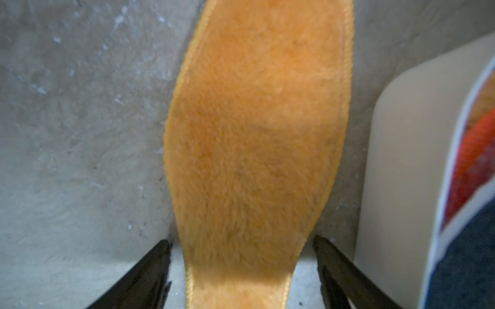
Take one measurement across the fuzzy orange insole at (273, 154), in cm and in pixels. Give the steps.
Real span ≈ 8.2 cm
Opposite edges: (164, 151), (341, 156)
Apparent span = √((341 - 164)² + (156 - 151)²) = 177 px
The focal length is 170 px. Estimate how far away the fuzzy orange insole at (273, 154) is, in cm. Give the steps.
Distance = focal length × real span / apparent span = 170 × 8.2 / 177 = 7.9 cm
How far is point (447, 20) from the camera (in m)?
0.072
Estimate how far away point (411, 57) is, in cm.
7.5
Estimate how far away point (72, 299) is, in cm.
10.5
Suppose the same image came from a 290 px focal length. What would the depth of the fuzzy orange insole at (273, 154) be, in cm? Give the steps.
Distance = focal length × real span / apparent span = 290 × 8.2 / 177 = 13.4 cm
